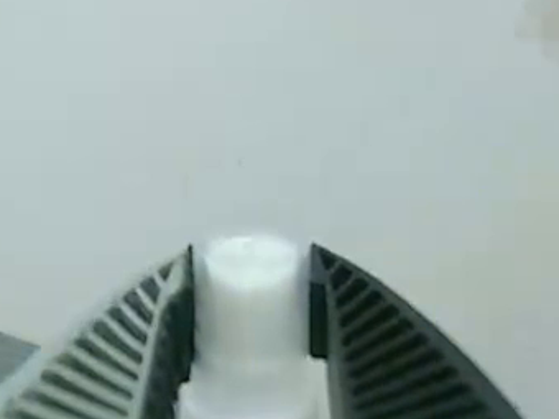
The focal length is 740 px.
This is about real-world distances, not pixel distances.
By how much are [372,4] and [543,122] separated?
152 mm

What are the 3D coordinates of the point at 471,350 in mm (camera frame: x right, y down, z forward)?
(147, 108, 577)

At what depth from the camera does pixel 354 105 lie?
1.665 ft

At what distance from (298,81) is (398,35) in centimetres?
7.5

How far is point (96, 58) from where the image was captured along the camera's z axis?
48.3 centimetres

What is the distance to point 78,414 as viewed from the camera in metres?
0.091

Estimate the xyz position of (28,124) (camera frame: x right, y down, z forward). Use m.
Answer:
(-0.165, -0.057, 0.492)

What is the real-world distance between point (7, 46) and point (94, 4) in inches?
2.45

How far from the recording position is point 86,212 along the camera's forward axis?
51.4cm

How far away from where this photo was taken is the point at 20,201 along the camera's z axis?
50.7cm

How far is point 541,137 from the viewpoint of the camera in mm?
528

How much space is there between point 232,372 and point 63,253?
1.361ft

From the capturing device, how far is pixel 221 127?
1.653ft

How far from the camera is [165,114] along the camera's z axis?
49.8 centimetres

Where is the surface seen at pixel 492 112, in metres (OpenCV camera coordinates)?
(0.151, -0.069, 0.518)

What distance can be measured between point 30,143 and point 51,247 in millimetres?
74

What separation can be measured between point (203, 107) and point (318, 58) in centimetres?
8.5

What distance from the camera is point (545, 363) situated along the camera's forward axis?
1.926ft
